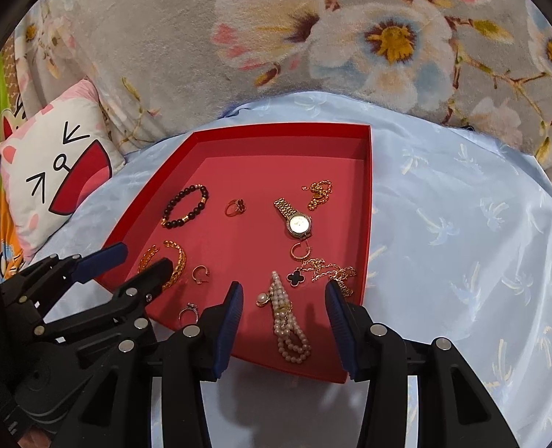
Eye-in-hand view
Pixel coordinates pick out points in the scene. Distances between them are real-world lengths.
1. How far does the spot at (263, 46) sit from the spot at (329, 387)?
15.6 inches
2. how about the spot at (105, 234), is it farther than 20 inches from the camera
no
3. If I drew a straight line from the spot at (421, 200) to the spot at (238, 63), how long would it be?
12.8 inches
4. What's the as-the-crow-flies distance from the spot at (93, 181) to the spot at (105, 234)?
7.6 inches
